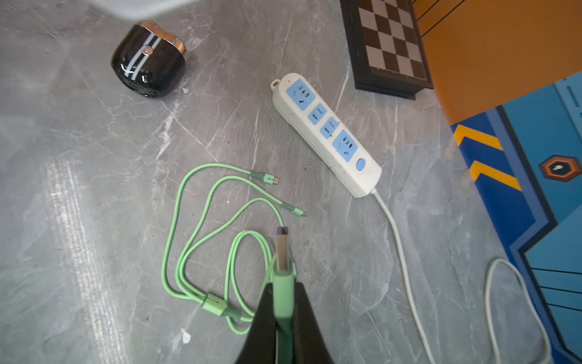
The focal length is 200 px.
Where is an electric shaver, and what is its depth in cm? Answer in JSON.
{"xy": [148, 60], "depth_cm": 20.7}
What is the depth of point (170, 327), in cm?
19.5
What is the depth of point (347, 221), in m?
0.296
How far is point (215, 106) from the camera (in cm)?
25.6
